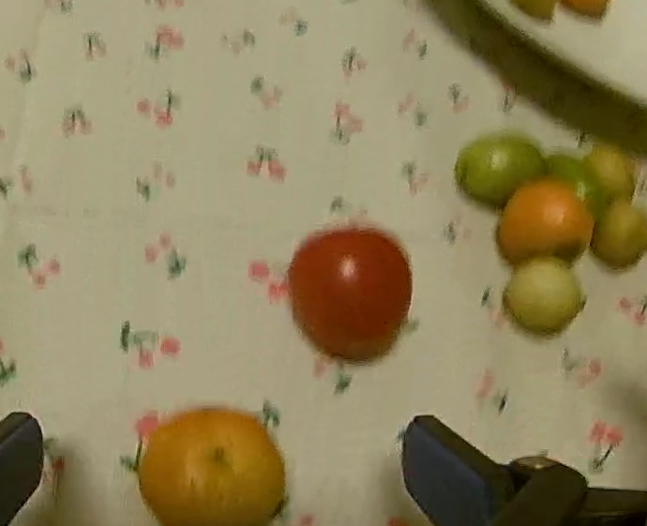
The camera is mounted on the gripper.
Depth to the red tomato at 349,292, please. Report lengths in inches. 7.8 inches
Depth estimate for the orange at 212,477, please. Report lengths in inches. 5.9 inches
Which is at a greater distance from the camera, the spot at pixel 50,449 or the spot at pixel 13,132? the spot at pixel 13,132
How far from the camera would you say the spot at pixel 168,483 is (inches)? 6.1 inches
